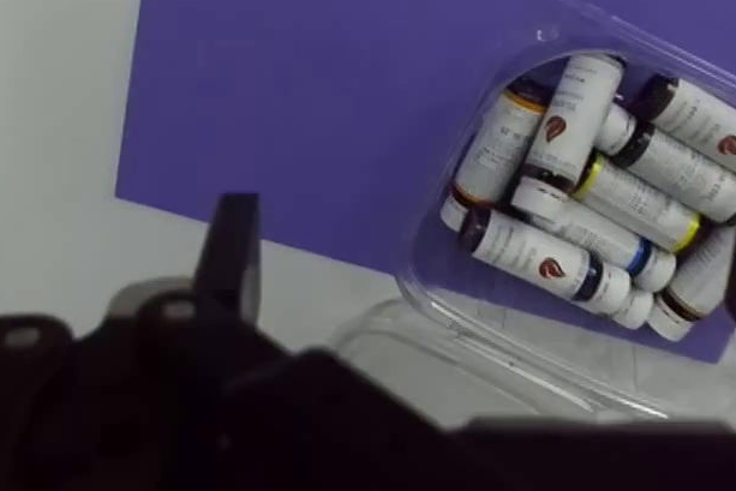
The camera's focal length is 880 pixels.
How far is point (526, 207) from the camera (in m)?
0.385
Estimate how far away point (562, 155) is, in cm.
37.8
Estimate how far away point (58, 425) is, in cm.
10.6
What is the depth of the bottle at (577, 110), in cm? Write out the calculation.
Real size ≈ 5.4 cm
Edge pixels: (551, 171), (602, 54)
Size in pixels = √((602 - 551)² + (171 - 54)²) = 128 px
Distance from the camera = focal length × real size / size in pixels = 880 × 5.4 / 128 = 37.1 cm
